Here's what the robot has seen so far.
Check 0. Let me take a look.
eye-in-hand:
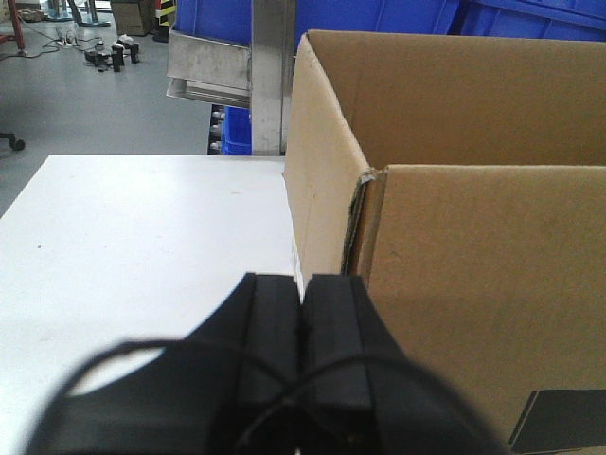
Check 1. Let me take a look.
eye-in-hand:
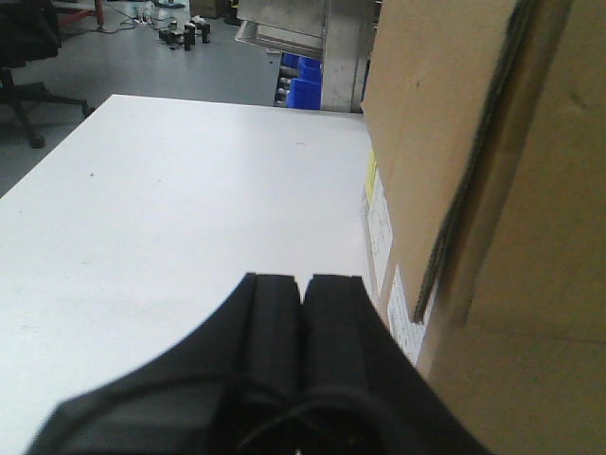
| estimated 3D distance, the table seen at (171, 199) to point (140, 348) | 198 millimeters |
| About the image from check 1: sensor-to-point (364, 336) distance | 91 millimeters |
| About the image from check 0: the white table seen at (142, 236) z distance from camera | 585 millimeters |
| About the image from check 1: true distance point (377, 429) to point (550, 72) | 111 millimeters |
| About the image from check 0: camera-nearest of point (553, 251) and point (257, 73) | point (553, 251) |
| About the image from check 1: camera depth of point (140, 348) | 320 millimeters |
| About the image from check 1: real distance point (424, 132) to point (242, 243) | 255 millimeters |
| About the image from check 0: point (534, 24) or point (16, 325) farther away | point (534, 24) |
